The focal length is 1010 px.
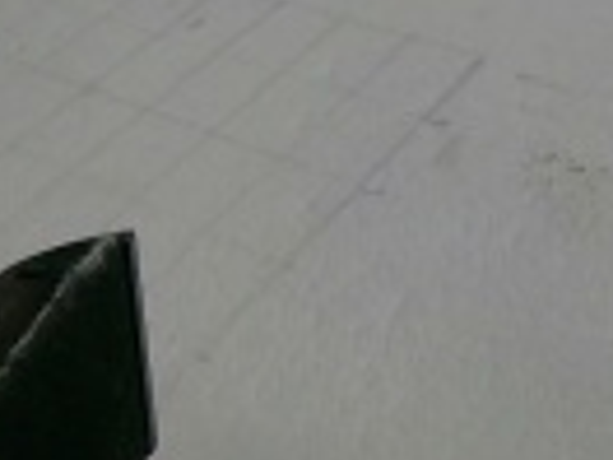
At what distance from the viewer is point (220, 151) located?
21.5 centimetres

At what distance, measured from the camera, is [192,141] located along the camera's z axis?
22.0cm

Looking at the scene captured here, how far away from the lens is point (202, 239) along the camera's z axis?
0.642ft

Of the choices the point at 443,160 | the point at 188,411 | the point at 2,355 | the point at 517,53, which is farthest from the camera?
the point at 517,53

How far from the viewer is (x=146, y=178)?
21.2 centimetres

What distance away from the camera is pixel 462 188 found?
19.3 centimetres

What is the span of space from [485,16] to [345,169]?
60mm

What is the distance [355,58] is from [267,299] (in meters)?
0.075

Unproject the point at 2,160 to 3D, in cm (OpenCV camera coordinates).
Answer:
(-6.5, -1.5, 22.7)

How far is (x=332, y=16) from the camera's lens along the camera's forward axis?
0.246 m

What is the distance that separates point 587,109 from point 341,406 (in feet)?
0.282

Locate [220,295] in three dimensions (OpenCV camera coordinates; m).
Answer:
(-0.015, 0.012, 0.184)

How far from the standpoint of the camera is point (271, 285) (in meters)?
0.183

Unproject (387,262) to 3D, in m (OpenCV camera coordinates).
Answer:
(0.015, 0.006, 0.182)

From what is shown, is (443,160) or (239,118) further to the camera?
(239,118)

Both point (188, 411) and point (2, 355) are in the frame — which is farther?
point (188, 411)

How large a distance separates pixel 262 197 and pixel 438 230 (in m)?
0.037

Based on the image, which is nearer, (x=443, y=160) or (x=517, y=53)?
(x=443, y=160)

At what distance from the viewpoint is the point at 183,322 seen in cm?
18.1

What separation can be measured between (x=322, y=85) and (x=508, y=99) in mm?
42

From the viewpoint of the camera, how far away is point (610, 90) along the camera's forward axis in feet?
0.677

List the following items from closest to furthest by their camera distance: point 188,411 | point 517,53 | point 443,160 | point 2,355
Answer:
point 2,355 < point 188,411 < point 443,160 < point 517,53

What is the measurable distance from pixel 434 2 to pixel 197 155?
0.072 metres
